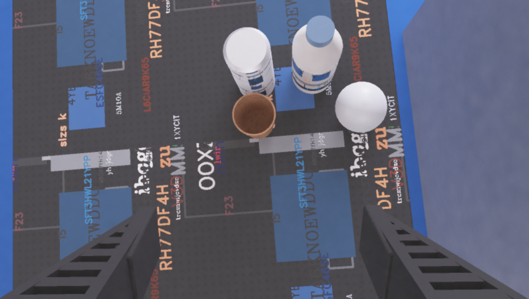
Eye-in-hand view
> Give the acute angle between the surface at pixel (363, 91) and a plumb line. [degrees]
64 deg
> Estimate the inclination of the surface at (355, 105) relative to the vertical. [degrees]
67 deg
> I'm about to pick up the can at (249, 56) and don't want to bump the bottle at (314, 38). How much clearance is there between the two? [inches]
1.0 inches
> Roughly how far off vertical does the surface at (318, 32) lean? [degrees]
90 deg
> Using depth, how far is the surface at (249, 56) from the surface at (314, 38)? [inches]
2.9 inches
